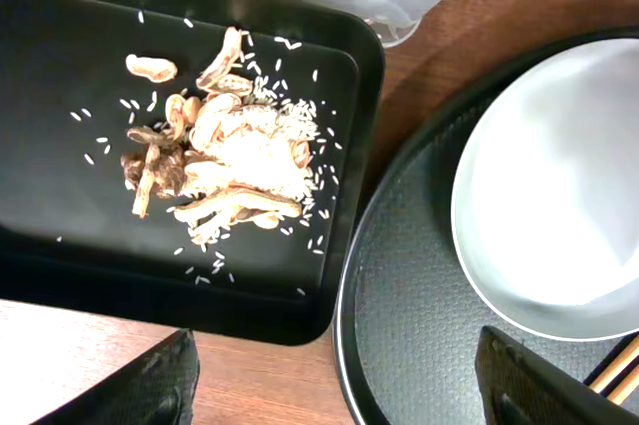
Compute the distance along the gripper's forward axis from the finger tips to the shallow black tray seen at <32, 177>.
Approximately 15.8 centimetres.

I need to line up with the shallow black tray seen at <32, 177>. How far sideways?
19.7 centimetres left.

